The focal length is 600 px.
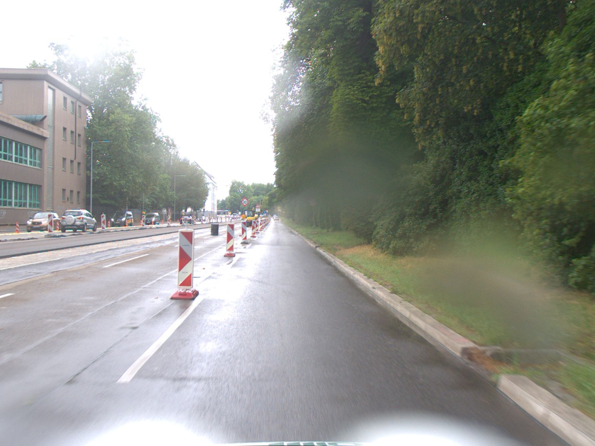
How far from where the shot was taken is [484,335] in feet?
22.8

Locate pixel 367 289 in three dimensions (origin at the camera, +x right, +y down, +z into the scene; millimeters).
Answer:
(1466, 1325, 12532)

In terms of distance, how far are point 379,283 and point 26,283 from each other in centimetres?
728

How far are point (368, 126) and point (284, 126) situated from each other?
19617 millimetres

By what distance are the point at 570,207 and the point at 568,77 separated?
220 centimetres

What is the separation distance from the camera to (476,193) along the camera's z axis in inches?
712

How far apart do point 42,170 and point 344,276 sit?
59823 mm

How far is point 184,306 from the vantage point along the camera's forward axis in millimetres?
9481

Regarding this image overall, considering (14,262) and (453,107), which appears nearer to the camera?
(14,262)

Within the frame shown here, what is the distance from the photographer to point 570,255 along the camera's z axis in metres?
11.2

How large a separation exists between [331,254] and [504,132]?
28.6 ft

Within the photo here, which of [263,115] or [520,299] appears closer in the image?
[520,299]

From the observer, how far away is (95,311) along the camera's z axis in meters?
9.01

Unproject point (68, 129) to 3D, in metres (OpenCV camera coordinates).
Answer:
(-28.92, -11.24, 75.22)

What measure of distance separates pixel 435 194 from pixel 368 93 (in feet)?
24.5

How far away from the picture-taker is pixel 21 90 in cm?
6741

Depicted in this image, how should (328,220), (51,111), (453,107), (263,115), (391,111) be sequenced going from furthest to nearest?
1. (51,111)
2. (328,220)
3. (263,115)
4. (391,111)
5. (453,107)

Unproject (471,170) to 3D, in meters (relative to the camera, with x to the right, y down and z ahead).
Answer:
(5.29, -1.53, 18.39)

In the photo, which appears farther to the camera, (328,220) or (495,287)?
(328,220)

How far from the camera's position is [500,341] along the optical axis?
253 inches

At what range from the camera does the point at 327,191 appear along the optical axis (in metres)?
52.3

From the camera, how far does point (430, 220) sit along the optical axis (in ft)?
65.7

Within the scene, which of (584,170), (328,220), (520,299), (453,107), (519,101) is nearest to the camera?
(520,299)
